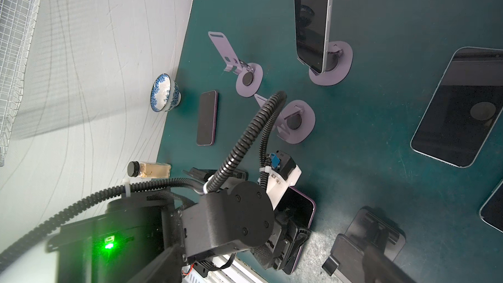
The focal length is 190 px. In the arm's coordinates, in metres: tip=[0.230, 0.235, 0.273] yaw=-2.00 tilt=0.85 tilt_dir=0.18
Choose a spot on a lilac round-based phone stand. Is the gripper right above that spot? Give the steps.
Lilac round-based phone stand: pixel (331, 77)
Where the gripper would land: (355, 214)
Gap right in the image ≈ -0.023 m
Gap up in the image ≈ 0.238 m
Image right, in the arm's axes = (cos(yaw), sin(yaw)) = (cos(-2.00), sin(-2.00)) = (-0.416, -0.909)
Image up, in the arm's axes = (-sin(yaw), cos(yaw)) = (0.909, -0.416)
Move = gap right * image right + gap up * image up = -0.023 * (-0.416, -0.909) + 0.238 * (0.909, -0.416) = (0.226, -0.078) m
New position = tip + move = (0.230, 0.235) + (0.226, -0.078) = (0.456, 0.157) m
Length of the move = sqrt(0.226^2 + (-0.078)^2) = 0.239 m
Lined up (within 0.02 m)? 0.239 >= 0.02, so no
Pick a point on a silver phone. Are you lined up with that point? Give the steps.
Silver phone: pixel (318, 27)
Where the gripper would land: (355, 214)
Gap right in the image ≈ -0.011 m
Gap up in the image ≈ 0.249 m
Image right, in the arm's axes = (cos(yaw), sin(yaw)) = (cos(-2.00), sin(-2.00)) = (-0.416, -0.909)
Image up, in the arm's axes = (-sin(yaw), cos(yaw)) = (0.909, -0.416)
Move = gap right * image right + gap up * image up = -0.011 * (-0.416, -0.909) + 0.249 * (0.909, -0.416) = (0.231, -0.094) m
New position = tip + move = (0.230, 0.235) + (0.231, -0.094) = (0.461, 0.141) m
Length of the move = sqrt(0.231^2 + (-0.094)^2) = 0.249 m
Lined up (within 0.02 m)? 0.249 >= 0.02, so no
